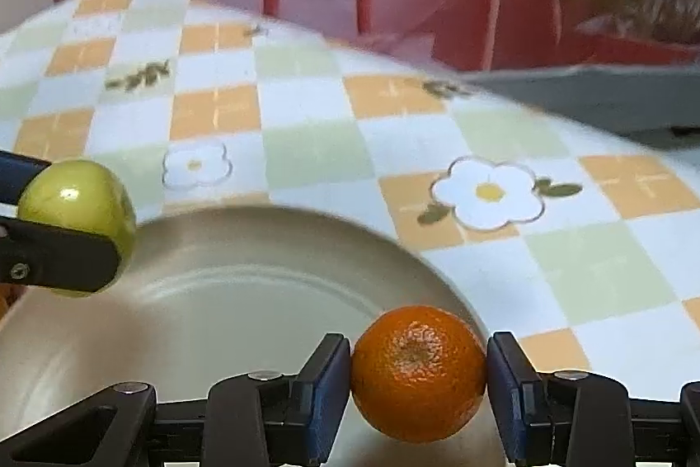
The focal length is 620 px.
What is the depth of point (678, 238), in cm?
28.9
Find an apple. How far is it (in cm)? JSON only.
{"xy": [77, 205], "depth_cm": 17.8}
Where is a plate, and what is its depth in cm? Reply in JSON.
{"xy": [250, 280], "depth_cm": 24.9}
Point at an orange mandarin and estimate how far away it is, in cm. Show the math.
Position in the image: (419, 372)
Edge pixels: (418, 304), (418, 444)
Size in pixels = 444 - 304 = 140 px
Physical size ≈ 3.2 cm
Depth = focal length × physical size / size in pixels = 620 × 3.2 / 140 = 14.2 cm
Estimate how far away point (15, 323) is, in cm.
20.4
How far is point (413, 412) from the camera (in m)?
0.130
